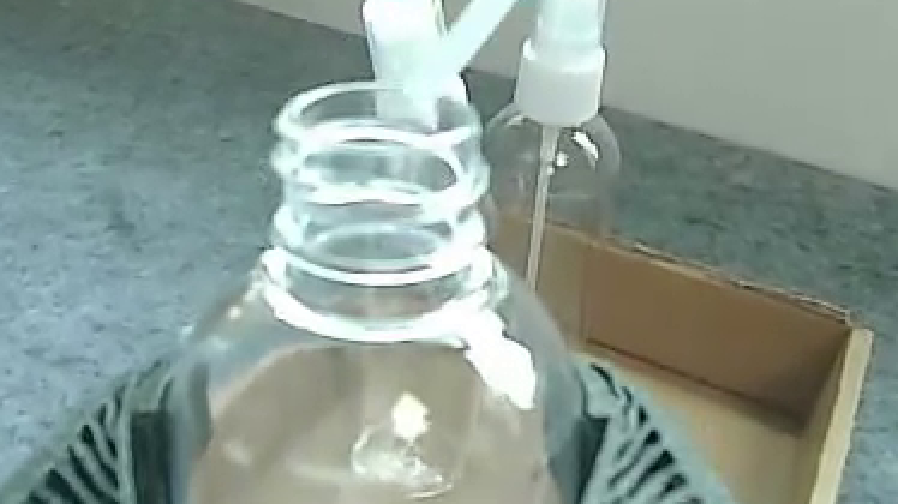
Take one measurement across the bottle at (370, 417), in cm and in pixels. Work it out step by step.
Actual size: about 4.2 cm
Opposite edges: (171, 417), (579, 417)
Size in pixels = 579 - 171 = 408 px
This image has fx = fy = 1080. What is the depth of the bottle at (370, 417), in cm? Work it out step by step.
Depth = focal length * actual size / size in pixels = 1080 * 4.2 / 408 = 11.1 cm
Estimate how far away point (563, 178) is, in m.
0.295
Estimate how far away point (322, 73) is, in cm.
51.8
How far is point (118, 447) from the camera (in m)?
0.107
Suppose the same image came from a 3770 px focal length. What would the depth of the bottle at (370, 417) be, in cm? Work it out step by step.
Depth = focal length * actual size / size in pixels = 3770 * 4.2 / 408 = 38.8 cm
